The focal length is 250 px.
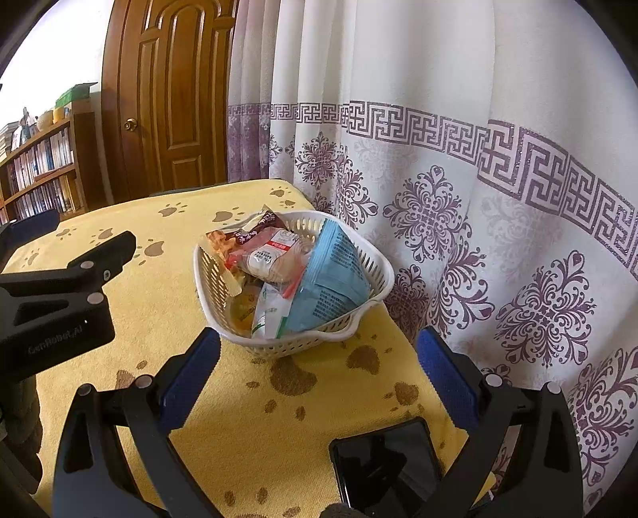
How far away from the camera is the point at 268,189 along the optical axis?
1.726 ft

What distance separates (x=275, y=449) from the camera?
0.144 metres

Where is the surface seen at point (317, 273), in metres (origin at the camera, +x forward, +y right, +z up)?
(0.168, 0.000, -0.009)

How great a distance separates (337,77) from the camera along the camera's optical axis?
1.441 ft

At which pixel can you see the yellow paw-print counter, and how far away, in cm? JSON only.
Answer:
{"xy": [168, 287], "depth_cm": 27.2}

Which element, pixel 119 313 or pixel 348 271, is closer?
pixel 348 271

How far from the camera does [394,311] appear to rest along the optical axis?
440 millimetres

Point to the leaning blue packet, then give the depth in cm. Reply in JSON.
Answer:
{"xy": [333, 279], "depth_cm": 17.1}

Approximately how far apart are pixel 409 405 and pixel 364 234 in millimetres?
246

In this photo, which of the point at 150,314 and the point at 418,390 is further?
the point at 150,314

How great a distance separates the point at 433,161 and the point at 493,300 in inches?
8.09

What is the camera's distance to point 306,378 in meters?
0.200

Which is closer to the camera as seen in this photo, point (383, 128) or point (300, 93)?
point (383, 128)

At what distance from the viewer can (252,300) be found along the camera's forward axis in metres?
0.214

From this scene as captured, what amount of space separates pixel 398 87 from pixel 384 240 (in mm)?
220

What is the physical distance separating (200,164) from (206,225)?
3.444 ft

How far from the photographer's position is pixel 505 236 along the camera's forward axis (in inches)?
5.32

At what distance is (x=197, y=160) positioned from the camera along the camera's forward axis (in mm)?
1179

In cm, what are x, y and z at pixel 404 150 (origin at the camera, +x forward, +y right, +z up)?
(27.9, 11.4, 14.2)

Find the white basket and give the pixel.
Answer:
[375, 279]
